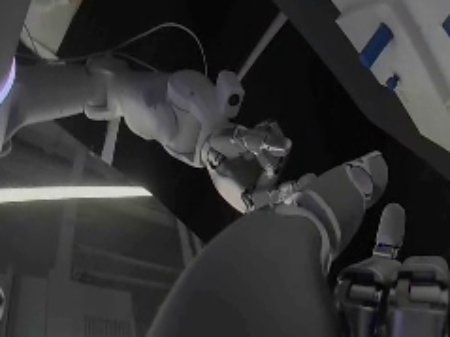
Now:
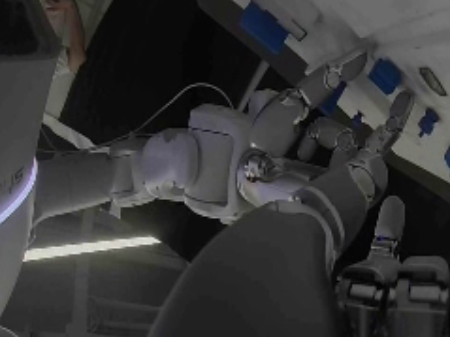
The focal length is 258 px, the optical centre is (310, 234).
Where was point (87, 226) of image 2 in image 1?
[78, 170]
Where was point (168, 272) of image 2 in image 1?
[159, 228]
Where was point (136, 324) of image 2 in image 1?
[121, 277]
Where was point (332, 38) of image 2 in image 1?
out of view
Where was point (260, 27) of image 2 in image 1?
out of view
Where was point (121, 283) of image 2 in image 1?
[109, 233]
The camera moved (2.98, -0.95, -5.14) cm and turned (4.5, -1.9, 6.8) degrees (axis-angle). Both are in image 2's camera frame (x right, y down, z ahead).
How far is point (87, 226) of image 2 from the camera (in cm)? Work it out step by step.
In image 1: (78, 170)
Lens distortion: too large to triangulate
Estimated depth ≈ 182.3 cm
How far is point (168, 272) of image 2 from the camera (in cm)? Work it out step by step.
In image 1: (159, 228)
Lens distortion: too large to triangulate
Estimated depth ≈ 253.2 cm
